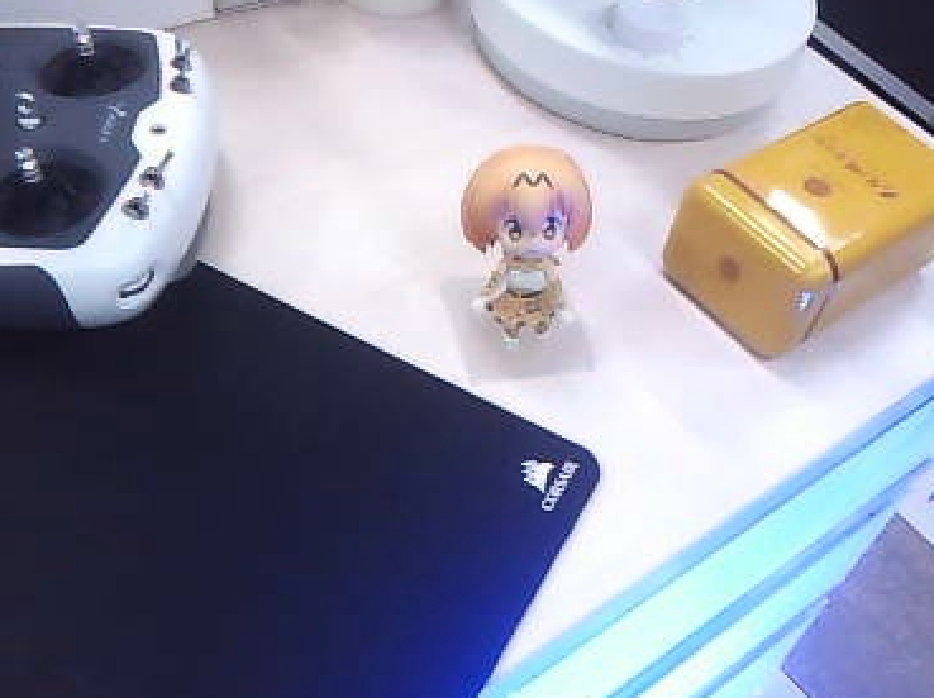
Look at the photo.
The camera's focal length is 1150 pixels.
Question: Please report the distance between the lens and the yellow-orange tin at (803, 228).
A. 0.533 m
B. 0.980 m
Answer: A. 0.533 m

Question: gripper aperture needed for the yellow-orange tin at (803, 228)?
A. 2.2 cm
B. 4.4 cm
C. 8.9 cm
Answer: C. 8.9 cm

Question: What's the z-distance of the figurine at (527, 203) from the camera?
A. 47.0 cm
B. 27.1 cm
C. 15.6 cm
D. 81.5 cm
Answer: A. 47.0 cm

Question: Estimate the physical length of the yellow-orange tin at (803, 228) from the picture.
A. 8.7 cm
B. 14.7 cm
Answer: B. 14.7 cm

